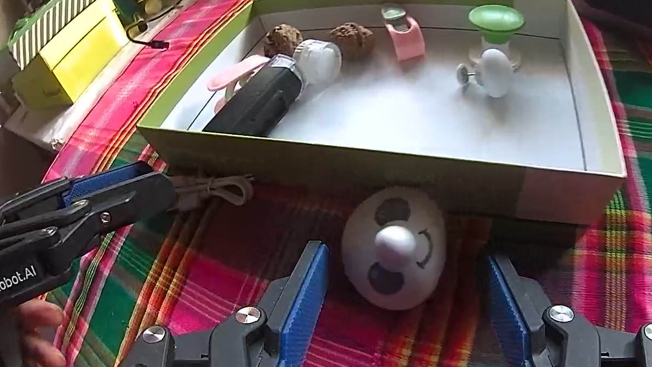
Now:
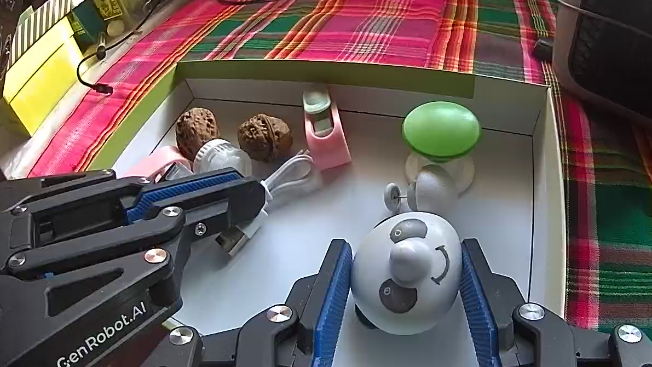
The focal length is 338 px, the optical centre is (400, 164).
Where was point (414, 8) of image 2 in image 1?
out of view
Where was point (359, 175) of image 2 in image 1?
[431, 64]
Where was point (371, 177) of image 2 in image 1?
[441, 64]
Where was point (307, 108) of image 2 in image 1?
[386, 16]
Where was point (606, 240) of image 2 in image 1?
[626, 103]
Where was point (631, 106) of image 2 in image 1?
[631, 19]
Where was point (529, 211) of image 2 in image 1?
[566, 81]
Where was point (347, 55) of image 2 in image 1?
out of view
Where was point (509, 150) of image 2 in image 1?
[544, 47]
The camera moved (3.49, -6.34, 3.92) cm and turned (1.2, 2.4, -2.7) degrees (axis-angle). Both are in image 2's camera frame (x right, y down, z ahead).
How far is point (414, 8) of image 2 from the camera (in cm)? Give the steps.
Match in image 1: out of view, so can't triangulate
Depth ≈ 28.8 cm
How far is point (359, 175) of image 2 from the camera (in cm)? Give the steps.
Match in image 1: (431, 64)
Lens distortion: small
Corrected for the turn = (431, 64) rotated by (-1.2, -2.4, 2.7) degrees = (421, 73)
Parallax in y = 73 - 175 = -102 px
Pixels from centre = 73 - 164 = -91 px
Depth = (focal length * move down - pixels from centre * move ahead) / parallax = (338 * (-6.34) - (-91) * 3.92) / (-102) = (-2142.92 - (-356.72)) / (-102) = -1786.2 / (-102) = 17.5 cm
